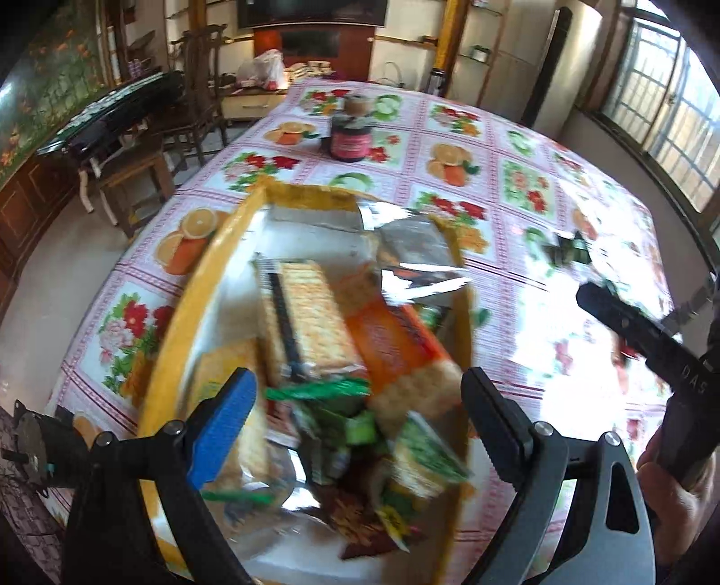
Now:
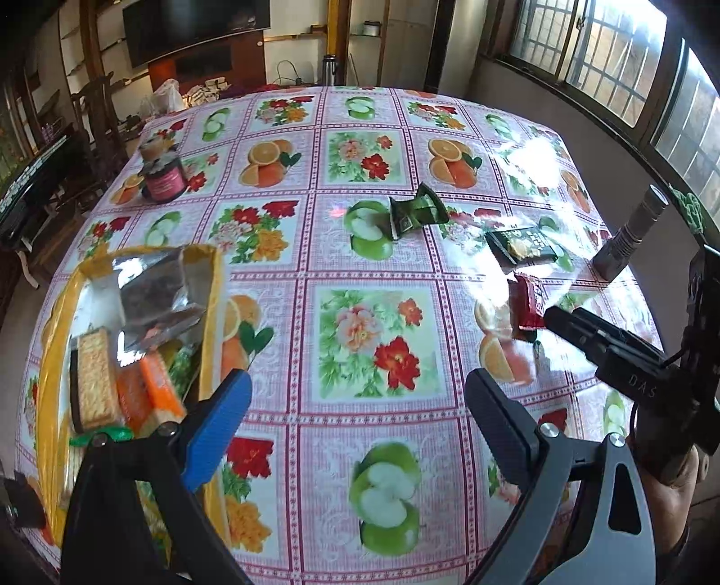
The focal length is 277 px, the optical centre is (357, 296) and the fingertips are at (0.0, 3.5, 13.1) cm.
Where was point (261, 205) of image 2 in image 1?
[455, 201]
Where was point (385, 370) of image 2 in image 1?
[560, 362]
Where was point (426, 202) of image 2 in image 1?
[581, 245]
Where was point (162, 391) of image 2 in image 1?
[437, 344]
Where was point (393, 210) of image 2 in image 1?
[559, 243]
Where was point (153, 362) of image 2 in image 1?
[413, 313]
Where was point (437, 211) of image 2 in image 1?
[585, 254]
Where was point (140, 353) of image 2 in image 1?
[409, 300]
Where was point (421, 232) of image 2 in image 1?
[572, 267]
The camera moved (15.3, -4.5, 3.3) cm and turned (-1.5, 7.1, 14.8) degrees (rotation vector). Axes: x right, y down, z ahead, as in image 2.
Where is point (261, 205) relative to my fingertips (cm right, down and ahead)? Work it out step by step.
Match in image 1: (455, 201)
Lens distortion: too large to triangulate
Estimated depth: about 28.2 cm
Right of the camera: about -10.6 cm
Down from the camera: about -10.1 cm
From the fingertips = (right, down, depth) - fingertips = (-10.6, -10.1, 28.2) - (0.0, 3.5, 13.1) = (-10.6, -13.6, 15.1) cm
Between the fingers? no
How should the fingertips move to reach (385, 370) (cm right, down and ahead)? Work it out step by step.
Match in image 1: (560, 362)
Lens distortion: too large to triangulate
Estimated depth: about 19.6 cm
Right of the camera = (x - centre x) * depth / focal length = (385 - 357) * 19.6 / 277 = 2.0 cm
Down from the camera = (y - centre y) * depth / focal length = (370 - 296) * 19.6 / 277 = 5.2 cm
From the fingertips = (right, down, depth) - fingertips = (2.0, 5.2, 19.6) - (0.0, 3.5, 13.1) = (2.0, 1.7, 6.5) cm
Between the fingers? no
